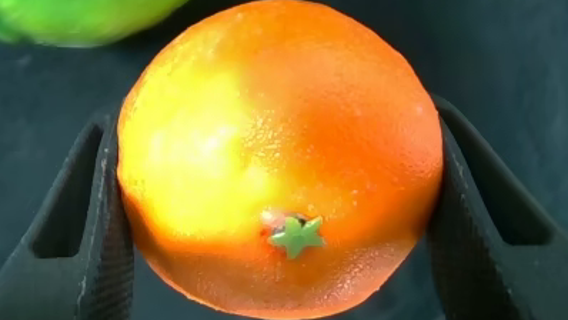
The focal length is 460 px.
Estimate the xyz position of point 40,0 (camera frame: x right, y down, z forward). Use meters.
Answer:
(-0.048, -0.031, 0.084)

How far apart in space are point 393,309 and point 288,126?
17.0cm

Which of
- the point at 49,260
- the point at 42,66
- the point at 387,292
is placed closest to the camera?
the point at 49,260

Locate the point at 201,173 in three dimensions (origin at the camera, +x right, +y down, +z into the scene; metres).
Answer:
(-0.014, 0.002, 0.077)

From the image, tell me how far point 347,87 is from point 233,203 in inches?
1.12

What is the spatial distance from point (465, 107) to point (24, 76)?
17.0 cm

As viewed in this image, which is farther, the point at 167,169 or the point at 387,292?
the point at 387,292

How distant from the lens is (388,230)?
0.294 ft

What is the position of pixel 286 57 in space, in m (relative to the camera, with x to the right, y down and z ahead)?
(0.000, -0.018, 0.082)

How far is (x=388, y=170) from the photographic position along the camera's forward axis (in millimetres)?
86

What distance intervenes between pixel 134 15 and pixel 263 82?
0.038 metres

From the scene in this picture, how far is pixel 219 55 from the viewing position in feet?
0.270

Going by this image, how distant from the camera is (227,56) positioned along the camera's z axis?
82mm

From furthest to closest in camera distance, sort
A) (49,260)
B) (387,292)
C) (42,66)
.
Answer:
1. (387,292)
2. (42,66)
3. (49,260)

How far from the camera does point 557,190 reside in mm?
238

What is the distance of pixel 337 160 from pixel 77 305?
4.8cm

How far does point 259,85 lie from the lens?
3.11 inches

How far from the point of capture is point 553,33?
207 millimetres

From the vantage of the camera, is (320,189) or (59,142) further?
(59,142)

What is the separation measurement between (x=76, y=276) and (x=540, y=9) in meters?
0.206

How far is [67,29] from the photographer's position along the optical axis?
0.092 m

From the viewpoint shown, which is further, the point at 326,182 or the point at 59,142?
the point at 59,142

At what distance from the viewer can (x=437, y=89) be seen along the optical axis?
19.2 centimetres
